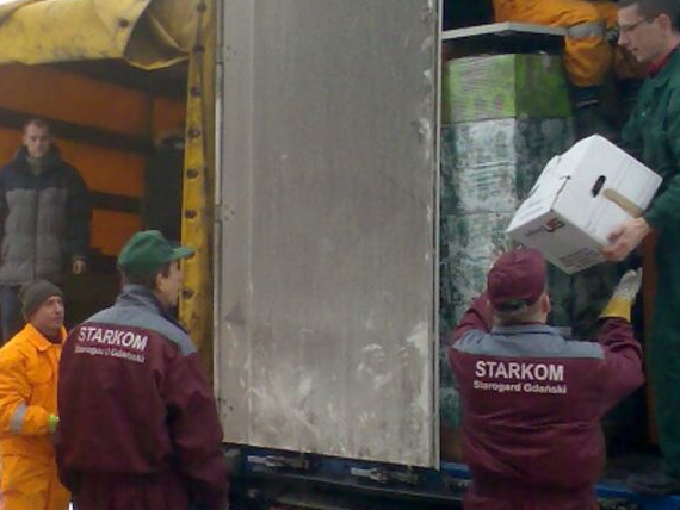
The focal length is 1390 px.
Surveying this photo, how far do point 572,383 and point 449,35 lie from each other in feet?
5.63

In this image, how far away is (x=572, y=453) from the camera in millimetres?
4082

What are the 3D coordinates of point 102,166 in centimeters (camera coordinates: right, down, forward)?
(-156, -58, 905)

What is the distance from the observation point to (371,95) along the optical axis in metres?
5.24

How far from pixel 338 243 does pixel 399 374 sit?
1.87 ft

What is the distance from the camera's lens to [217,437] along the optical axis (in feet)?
15.1

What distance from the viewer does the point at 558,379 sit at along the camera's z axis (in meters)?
4.11

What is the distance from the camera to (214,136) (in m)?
6.06

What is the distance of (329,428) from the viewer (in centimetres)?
536

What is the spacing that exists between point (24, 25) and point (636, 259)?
11.3 ft

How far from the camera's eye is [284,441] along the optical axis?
5524 mm

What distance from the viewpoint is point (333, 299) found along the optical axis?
535 cm

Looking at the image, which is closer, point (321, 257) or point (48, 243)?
point (321, 257)

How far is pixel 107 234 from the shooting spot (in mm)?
9200

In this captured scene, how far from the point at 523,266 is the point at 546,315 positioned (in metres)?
0.24

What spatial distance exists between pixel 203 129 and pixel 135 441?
2.00 m

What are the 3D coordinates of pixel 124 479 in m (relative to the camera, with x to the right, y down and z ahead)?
(-0.70, 0.74, 4.51)

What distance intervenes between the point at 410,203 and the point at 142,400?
1285 mm

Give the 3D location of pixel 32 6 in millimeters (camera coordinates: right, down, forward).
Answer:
(-1590, -1287, 7149)

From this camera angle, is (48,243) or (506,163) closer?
(506,163)

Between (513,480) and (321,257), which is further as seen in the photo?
(321,257)

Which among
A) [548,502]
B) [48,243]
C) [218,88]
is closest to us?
[548,502]

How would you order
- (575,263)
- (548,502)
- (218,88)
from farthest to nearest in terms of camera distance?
1. (218,88)
2. (575,263)
3. (548,502)
